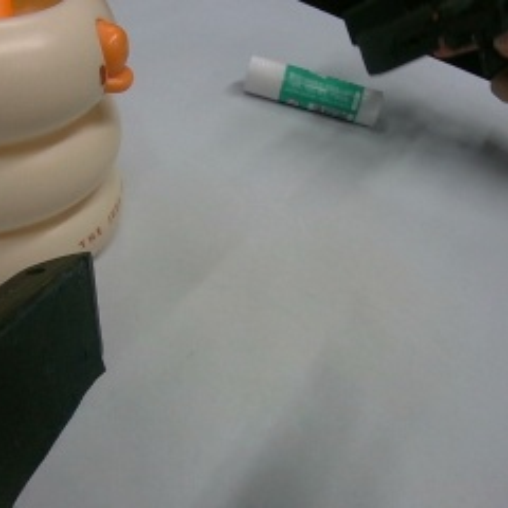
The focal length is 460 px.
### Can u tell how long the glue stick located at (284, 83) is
95 mm.

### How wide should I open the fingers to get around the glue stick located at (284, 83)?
23 mm.

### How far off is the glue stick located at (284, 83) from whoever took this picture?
317 mm.

